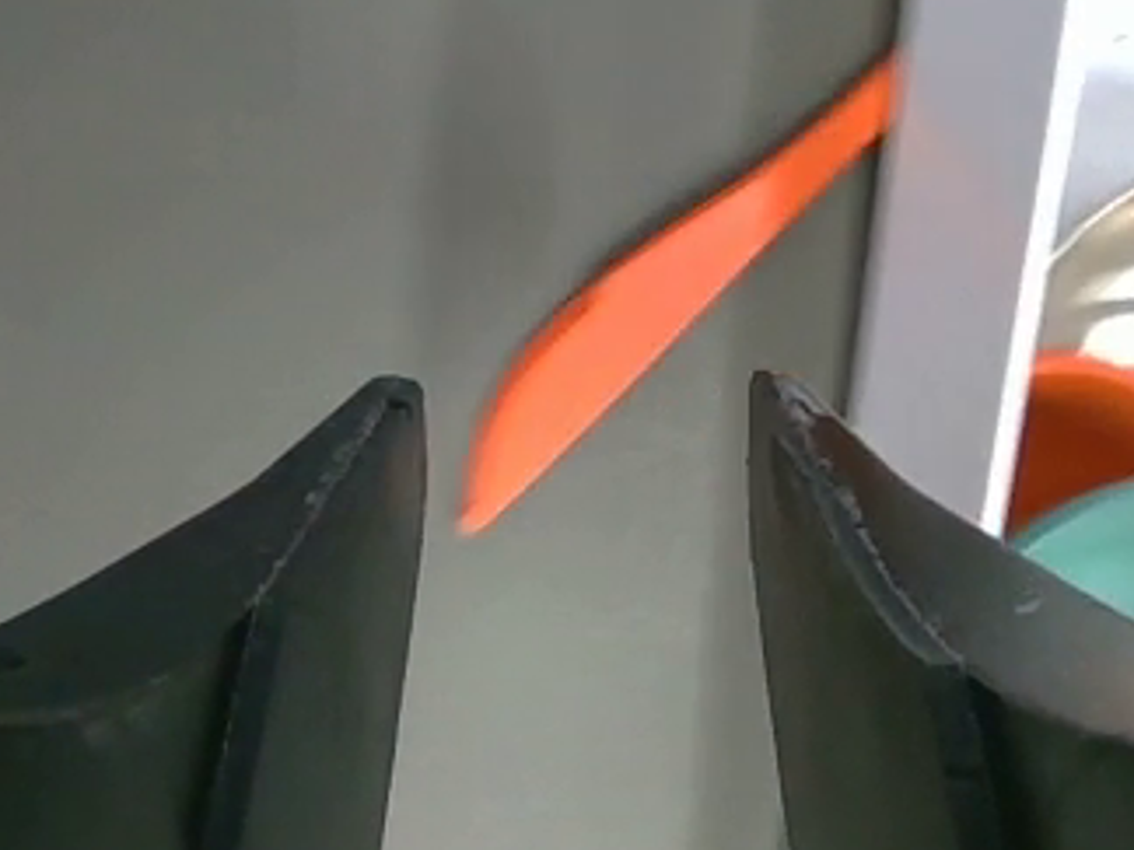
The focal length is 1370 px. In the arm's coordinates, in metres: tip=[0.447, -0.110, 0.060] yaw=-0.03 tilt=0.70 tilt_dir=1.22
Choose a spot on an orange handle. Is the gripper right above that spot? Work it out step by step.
Orange handle: at (642, 302)
Spot straight below the gripper: (516, 323)
Offset right in the picture ≈ 0.017 m
Offset up in the picture ≈ 0.002 m
Picture right, in the arm's axes = (cos(yaw), sin(yaw)) = (cos(-0.03), sin(-0.03)) = (1.000, -0.030)
Picture up, in the arm's axes = (-sin(yaw), cos(yaw)) = (0.030, 1.000)
Move = offset right × picture right + offset up × picture up = 0.017 × (1.000, -0.030) + 0.002 × (0.030, 1.000) = (0.017, 0.001) m
Goal = tip + move = (0.447, -0.110) + (0.017, 0.001) = (0.464, -0.109) m
Distance to move = √(0.017² + 0.001²) = 0.017 m
Lined up (within 0.02 m)? 0.017 < 0.02, so yes
